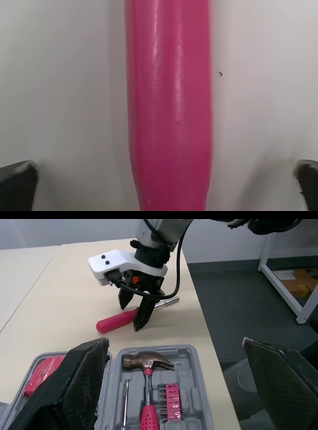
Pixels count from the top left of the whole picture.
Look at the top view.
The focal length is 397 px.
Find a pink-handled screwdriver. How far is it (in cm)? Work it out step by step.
Location: (166, 96)
Edge pixels: (130, 145), (212, 143)
Apparent size = √((212 - 130)² + (145 - 143)²) = 82 px
Actual size ≈ 1.9 cm
Depth = focal length × actual size / apparent size = 397 × 1.9 / 82 = 9.2 cm
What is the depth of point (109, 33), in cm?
10.1
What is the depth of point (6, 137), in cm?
10.1
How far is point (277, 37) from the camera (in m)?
0.102
